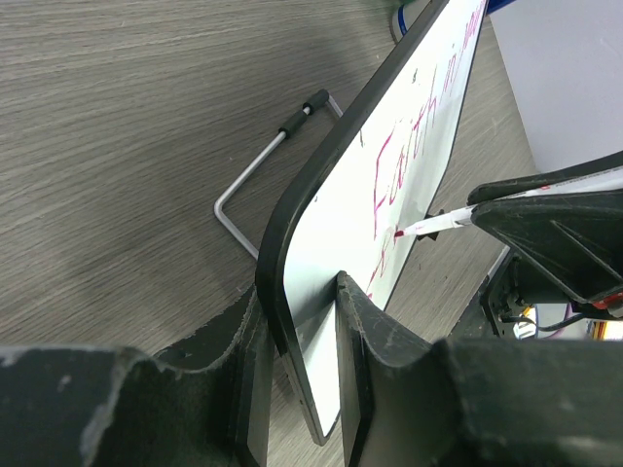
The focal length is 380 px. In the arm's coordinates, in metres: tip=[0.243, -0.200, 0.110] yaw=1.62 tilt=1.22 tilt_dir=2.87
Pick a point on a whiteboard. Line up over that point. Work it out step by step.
Whiteboard: pixel (371, 180)
Where the gripper would land: (197, 296)
Gap right in the image ≈ 0.012 m
Gap up in the image ≈ 0.037 m
Image right, in the arm's axes = (cos(yaw), sin(yaw)) = (cos(1.62), sin(1.62)) = (-0.049, 0.999)
Image up, in the arm's axes = (-sin(yaw), cos(yaw)) = (-0.999, -0.049)
Move = gap right * image right + gap up * image up = 0.012 * (-0.049, 0.999) + 0.037 * (-0.999, -0.049) = (-0.038, 0.010) m
Target = tip + move = (0.243, -0.200) + (-0.038, 0.010) = (0.205, -0.190) m
Length of the move = sqrt((-0.038)^2 + 0.010^2) = 0.039 m
Lined up already (within 0.02 m)? 0.039 >= 0.02, so no
